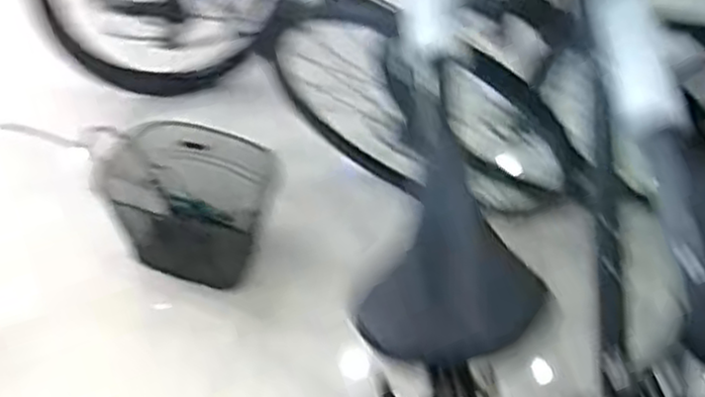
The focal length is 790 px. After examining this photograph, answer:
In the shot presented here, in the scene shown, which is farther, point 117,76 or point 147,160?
point 117,76

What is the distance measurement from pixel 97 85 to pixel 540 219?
1.305 metres

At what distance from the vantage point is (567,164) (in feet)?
5.426

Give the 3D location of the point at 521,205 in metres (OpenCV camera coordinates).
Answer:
(0.370, 0.015, 1.743)

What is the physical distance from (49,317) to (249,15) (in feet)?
3.042

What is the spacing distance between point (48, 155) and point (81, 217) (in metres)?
0.323

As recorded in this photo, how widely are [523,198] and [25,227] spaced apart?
1.117 m

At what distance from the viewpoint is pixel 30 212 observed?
5.930ft

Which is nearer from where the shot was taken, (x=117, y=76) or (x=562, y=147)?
(x=562, y=147)

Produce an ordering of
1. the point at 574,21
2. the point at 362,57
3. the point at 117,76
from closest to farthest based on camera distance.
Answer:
the point at 574,21
the point at 362,57
the point at 117,76

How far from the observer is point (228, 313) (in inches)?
65.76

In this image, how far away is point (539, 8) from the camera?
4.517 ft

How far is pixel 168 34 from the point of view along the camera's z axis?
6.907 feet

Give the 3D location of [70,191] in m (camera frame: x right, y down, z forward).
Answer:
(-0.653, -0.016, 1.808)

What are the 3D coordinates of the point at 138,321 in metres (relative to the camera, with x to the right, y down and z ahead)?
(-0.454, 0.260, 1.651)

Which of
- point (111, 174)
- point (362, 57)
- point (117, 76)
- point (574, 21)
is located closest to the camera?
point (574, 21)

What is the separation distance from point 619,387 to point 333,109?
0.816m

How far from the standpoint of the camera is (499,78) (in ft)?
5.034

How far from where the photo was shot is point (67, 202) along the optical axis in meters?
1.777

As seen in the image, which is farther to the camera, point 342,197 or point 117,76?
point 117,76

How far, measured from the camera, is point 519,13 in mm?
1391

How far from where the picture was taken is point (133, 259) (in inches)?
67.26

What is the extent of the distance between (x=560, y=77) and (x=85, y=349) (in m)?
1.093
